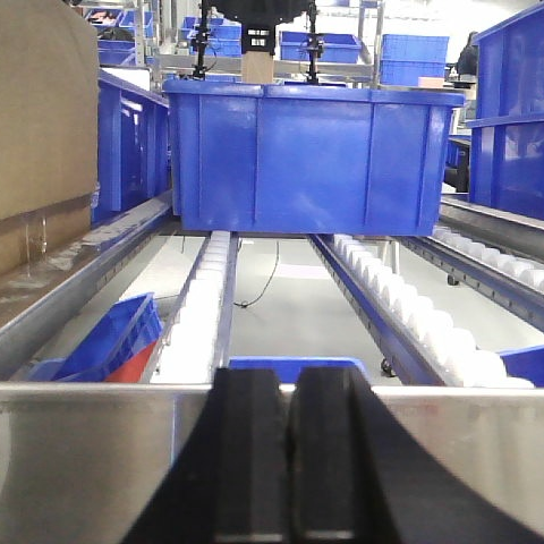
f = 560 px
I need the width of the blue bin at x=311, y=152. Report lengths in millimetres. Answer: Something like 177 millimetres.
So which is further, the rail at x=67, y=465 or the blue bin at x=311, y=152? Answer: The blue bin, it's more distant.
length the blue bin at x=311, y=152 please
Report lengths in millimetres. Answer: I'd put the blue bin at x=311, y=152 at 336 millimetres.
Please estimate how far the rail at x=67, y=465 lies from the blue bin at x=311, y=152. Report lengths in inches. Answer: Best guess: 21.5 inches.
